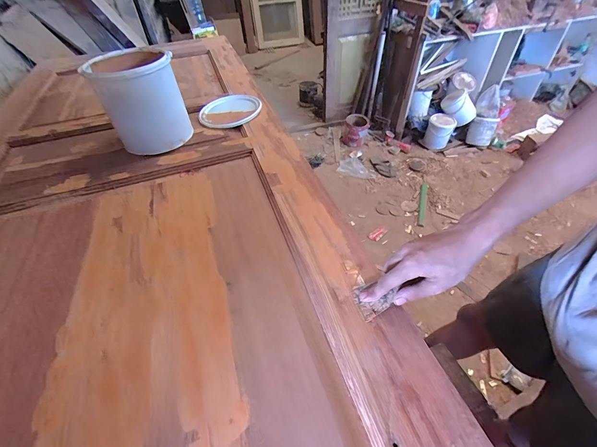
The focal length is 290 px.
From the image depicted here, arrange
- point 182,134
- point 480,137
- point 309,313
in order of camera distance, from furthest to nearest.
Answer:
point 480,137 > point 182,134 > point 309,313

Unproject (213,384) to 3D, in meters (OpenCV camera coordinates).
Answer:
(-0.101, 0.191, 0.345)

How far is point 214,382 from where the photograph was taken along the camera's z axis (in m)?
0.35

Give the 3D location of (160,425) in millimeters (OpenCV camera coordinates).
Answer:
(-154, 224, 323)

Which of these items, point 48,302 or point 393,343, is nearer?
point 393,343

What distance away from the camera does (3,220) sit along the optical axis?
580 millimetres

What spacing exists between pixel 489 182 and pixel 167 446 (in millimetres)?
2261

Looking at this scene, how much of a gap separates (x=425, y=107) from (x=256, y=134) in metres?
1.98

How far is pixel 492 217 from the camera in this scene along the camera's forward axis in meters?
0.34

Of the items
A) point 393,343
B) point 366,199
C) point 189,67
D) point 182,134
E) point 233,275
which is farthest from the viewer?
point 366,199

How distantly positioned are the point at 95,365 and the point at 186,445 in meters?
0.16

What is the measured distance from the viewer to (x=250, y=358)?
0.36 metres

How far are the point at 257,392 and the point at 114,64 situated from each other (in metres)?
0.80

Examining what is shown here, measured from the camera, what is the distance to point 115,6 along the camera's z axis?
1.61 meters

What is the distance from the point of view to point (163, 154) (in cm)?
70.7

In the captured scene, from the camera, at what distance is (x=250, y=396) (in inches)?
13.31

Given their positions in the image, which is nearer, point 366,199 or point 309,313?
point 309,313

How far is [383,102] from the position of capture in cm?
241.2

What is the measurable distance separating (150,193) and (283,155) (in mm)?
294

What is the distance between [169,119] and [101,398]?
25.52 inches

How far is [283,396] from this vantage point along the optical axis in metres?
0.34

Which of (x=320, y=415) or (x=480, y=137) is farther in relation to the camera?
(x=480, y=137)

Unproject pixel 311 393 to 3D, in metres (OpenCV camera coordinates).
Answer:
(0.015, 0.200, 0.341)
